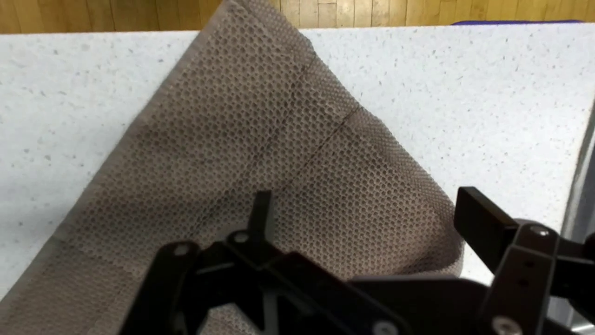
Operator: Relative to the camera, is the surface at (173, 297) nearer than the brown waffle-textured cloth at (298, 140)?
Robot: yes
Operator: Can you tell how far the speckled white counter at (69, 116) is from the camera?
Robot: In camera coordinates, the speckled white counter at (69, 116) has a depth of 213 mm.
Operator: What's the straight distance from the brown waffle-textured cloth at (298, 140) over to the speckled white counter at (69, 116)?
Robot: The speckled white counter at (69, 116) lies at a distance from the brown waffle-textured cloth at (298, 140) of about 147 mm.
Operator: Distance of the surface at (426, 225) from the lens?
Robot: Along the camera's viewing axis, the surface at (426, 225) is 292 mm out.
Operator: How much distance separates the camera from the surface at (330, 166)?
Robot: The surface at (330, 166) is at a depth of 252 mm.
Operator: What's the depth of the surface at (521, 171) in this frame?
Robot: In this image, the depth of the surface at (521, 171) is roughly 299 mm.
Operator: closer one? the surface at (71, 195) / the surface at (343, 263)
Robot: The nearer to the camera, of the surface at (71, 195) and the surface at (343, 263), is the surface at (71, 195).
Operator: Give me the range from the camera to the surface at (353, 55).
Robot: The distance from the camera to the surface at (353, 55) comes out to 238 mm.
